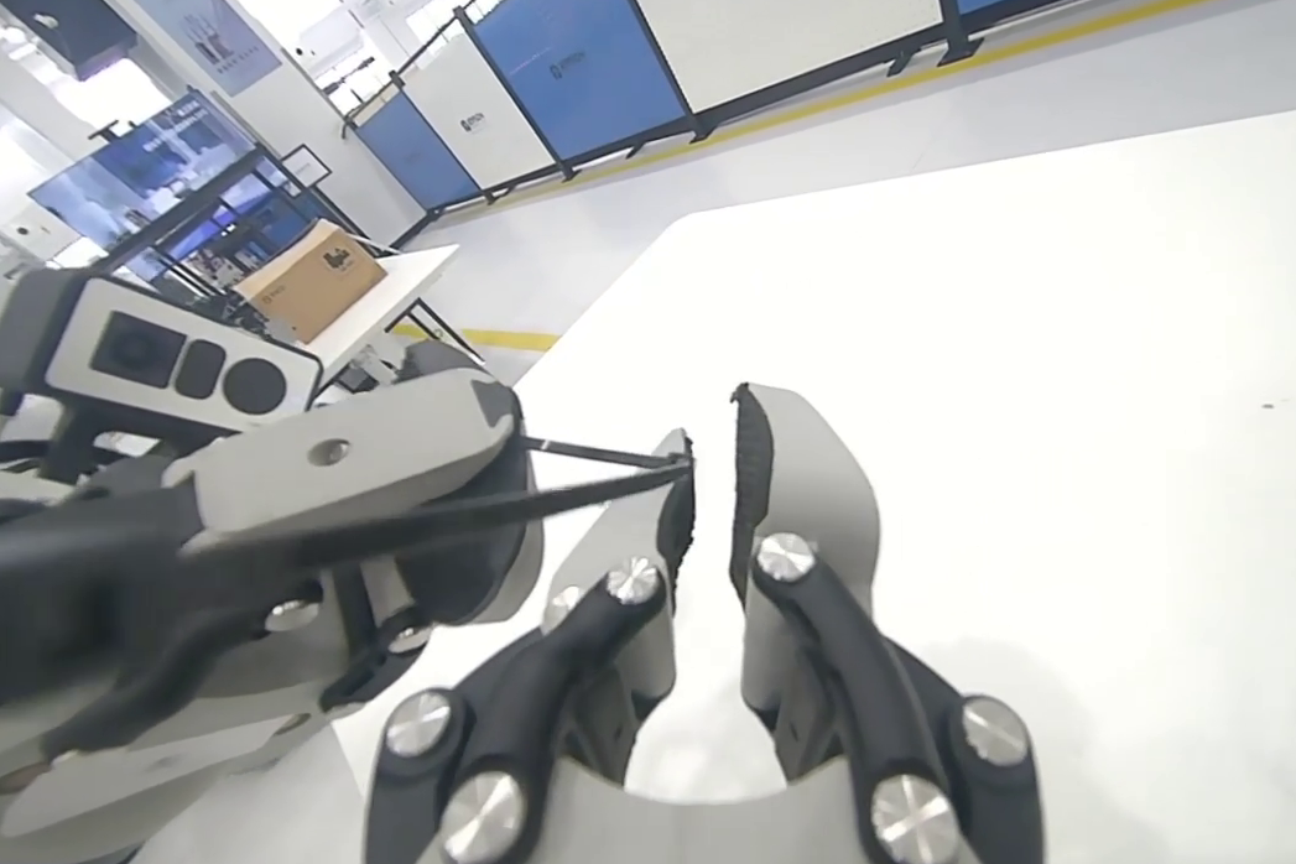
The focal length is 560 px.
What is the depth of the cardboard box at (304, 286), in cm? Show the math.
Actual span ≈ 29.0 cm
Opposite edges: (269, 317), (357, 241)
Span in pixels = sqrt((357 - 269)^2 + (317 - 241)^2) = 116 px
Distance = focal length * actual span / span in pixels = 560 * 29.0 / 116 = 140.0 cm
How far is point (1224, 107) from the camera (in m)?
1.236
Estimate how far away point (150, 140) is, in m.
3.586
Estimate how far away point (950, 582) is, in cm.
23.9
